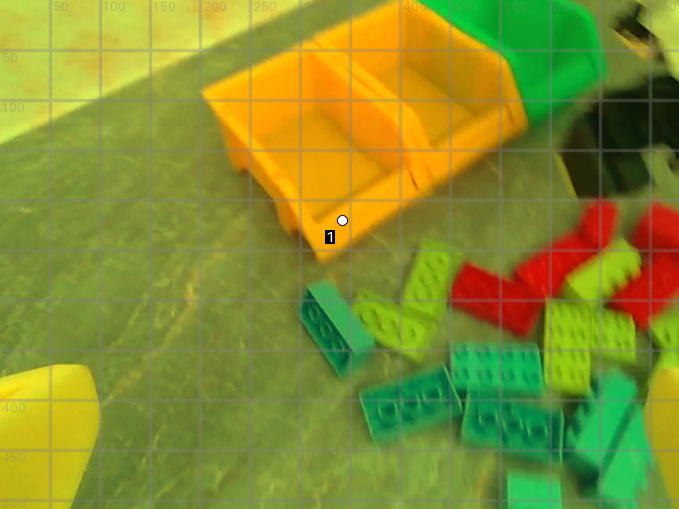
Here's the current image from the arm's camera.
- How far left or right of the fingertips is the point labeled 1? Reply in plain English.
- Compared with the fingertips, the point labeled 1 sits off to the side by 0.023 metres to the left.
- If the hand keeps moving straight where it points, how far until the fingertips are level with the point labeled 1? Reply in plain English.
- The along-axis distance from the fingertips to the point labeled 1 works out to 0.319 metres.
